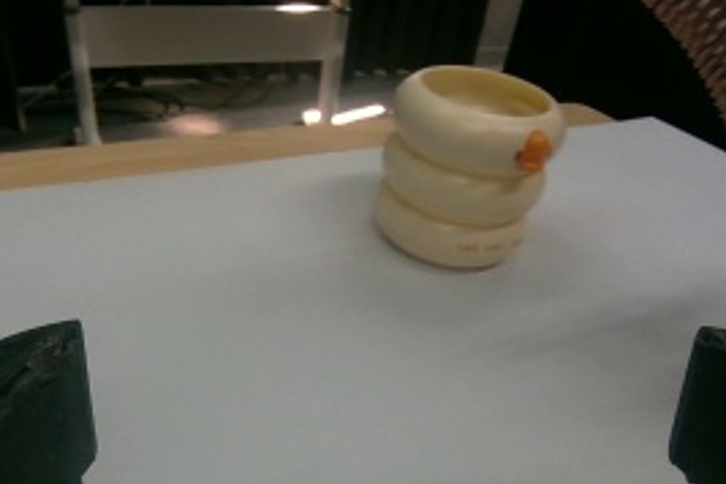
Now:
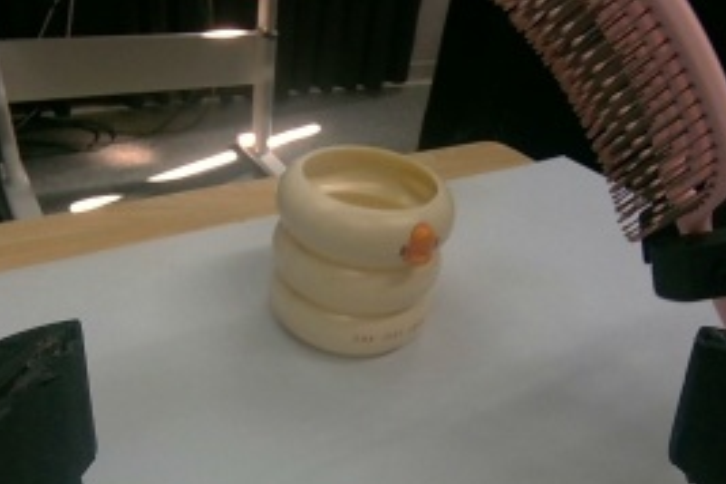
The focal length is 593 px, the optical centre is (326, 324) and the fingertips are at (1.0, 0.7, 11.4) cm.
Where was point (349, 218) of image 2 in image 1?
[467, 123]
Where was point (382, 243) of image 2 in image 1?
[498, 146]
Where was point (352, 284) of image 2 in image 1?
[461, 191]
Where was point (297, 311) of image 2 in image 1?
[402, 221]
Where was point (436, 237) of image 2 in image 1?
[549, 147]
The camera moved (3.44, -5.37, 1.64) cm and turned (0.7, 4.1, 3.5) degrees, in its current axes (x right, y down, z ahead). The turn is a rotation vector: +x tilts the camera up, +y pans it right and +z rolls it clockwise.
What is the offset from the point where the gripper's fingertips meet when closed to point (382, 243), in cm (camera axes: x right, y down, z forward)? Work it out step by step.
In image 1: (498, 146)
Lens distortion: small
With the camera's turn undone = (498, 146) rotated by (-0.7, -4.1, -3.5) degrees = (442, 148)
Parallax in y = 148 - 243 = -95 px
Pixels from centre = 148 - 324 = -176 px
Depth = (focal length × move down - pixels from centre × move ahead) / parallax = (593 × (-5.37) - (-176) × 1.64) / (-95) = (-3184.41 - (-288.64)) / (-95) = -2895.77 / (-95) = 30.5 cm
Right of the camera = (x - centre x) × depth / focal length = (382 - 326) × 30.5 / 593 = 2.9 cm
Down from the camera = (y - centre y) × depth / focal length = (243 - 324) × 30.5 / 593 = -4.2 cm
Offset = (right, down, depth) - fingertips = (2.9, -4.2, 30.5) - (1.0, 0.7, 11.4) = (1.9, -4.9, 19.1) cm
Between the fingers? no
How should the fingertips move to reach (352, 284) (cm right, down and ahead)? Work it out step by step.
In image 1: (461, 191)
Lens distortion: small
With the camera's turn undone = (461, 191) rotated by (-0.7, -4.1, -3.5) degrees = (409, 194)
Parallax in y = 194 - 284 = -90 px
Pixels from centre = 194 - 324 = -130 px
Depth = (focal length × move down - pixels from centre × move ahead) / parallax = (593 × (-5.37) - (-130) × 1.64) / (-90) = (-3184.41 - (-213.2)) / (-90) = -2971.21 / (-90) = 33.0 cm
Right of the camera = (x - centre x) × depth / focal length = (352 - 326) × 33.0 / 593 = 1.4 cm
Down from the camera = (y - centre y) × depth / focal length = (284 - 324) × 33.0 / 593 = -2.2 cm
Offset = (right, down, depth) - fingertips = (1.4, -2.2, 33.0) - (1.0, 0.7, 11.4) = (0.4, -2.9, 21.6) cm
Between the fingers? no
